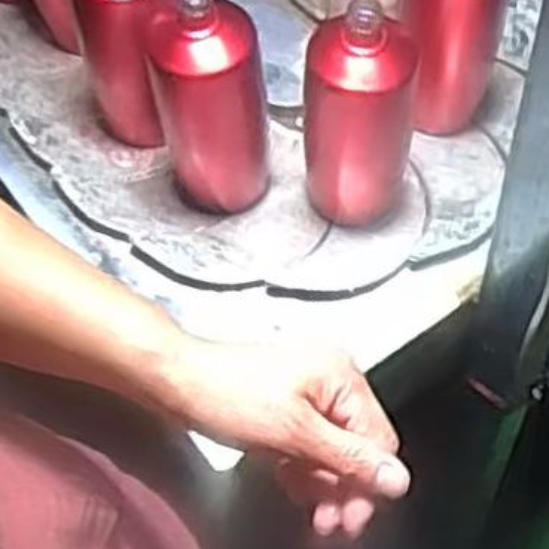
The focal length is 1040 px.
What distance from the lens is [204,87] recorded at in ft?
2.446

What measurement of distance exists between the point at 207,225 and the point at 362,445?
40.2 centimetres

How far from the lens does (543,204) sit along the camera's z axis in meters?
0.653

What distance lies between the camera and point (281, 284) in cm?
82.4

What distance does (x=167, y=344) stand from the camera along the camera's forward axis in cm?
48.3

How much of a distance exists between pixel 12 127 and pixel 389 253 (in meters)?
0.346

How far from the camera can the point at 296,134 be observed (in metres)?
0.908

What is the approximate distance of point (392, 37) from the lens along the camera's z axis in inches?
28.95

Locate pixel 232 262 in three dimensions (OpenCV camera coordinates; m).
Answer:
(-0.033, -0.009, 0.831)

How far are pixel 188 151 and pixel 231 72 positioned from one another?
9.5cm

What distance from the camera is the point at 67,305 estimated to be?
0.481m

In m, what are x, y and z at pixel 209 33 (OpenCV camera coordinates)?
(-0.045, -0.167, 0.724)

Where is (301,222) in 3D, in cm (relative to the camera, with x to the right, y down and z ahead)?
(2.3, -4.3, 85.8)

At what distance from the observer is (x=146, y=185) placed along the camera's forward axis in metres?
0.873

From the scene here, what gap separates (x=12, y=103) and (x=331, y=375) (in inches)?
21.71

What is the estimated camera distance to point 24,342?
485mm
